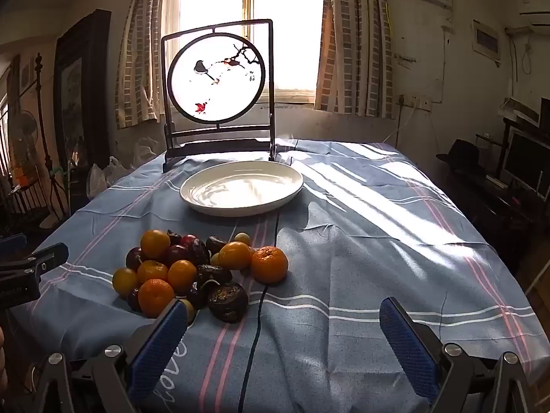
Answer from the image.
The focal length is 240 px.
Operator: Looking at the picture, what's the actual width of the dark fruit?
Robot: Around 0.043 metres across.
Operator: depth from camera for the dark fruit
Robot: Around 0.232 metres.
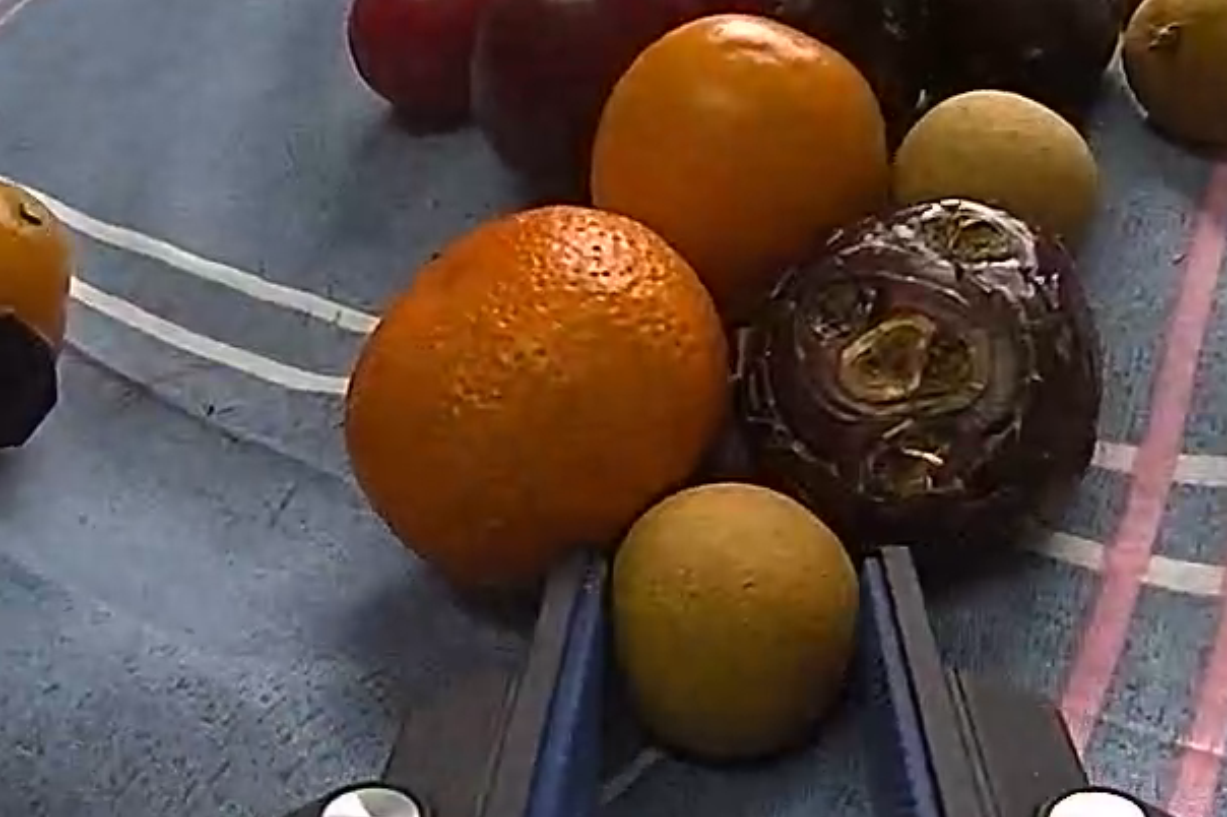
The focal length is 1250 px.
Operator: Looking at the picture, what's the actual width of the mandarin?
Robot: Around 0.043 metres across.
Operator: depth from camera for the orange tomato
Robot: Around 0.149 metres.
